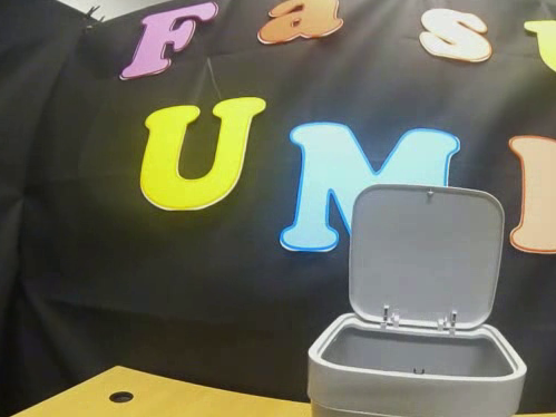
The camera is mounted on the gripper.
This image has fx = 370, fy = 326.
**Question:** Estimate the camera's range to the point at (206, 257).
A: 0.360 m
B: 0.741 m
**Answer:** B

**Question:** What's the distance to the point at (264, 327) from the camera position?
A: 0.366 m
B: 1.326 m
C: 0.696 m
**Answer:** C

**Question:** which is nearer, the point at (255, 307) or the point at (388, 377)
A: the point at (255, 307)
B: the point at (388, 377)
**Answer:** B

**Question:** In three-dimensional space, how far apart are the point at (388, 377) and the point at (255, 307)?
A: 1.972 m
B: 0.991 m
C: 0.250 m
D: 0.498 m
**Answer:** D

**Question:** What distance separates the point at (274, 56) from the camera?
A: 0.487 m
B: 1.280 m
C: 0.790 m
D: 2.074 m
**Answer:** C

**Question:** From where this photo was taken, how far away is the point at (198, 331)?
A: 1.377 m
B: 0.384 m
C: 0.727 m
**Answer:** C

**Question:** I'd like the distance from the camera to the point at (113, 271).
A: 0.344 m
B: 0.521 m
C: 1.196 m
D: 0.790 m
**Answer:** D

**Question:** What's the as-the-crow-flies distance from the point at (206, 257) to the point at (113, 271)?
A: 0.143 m
B: 0.265 m
**Answer:** B

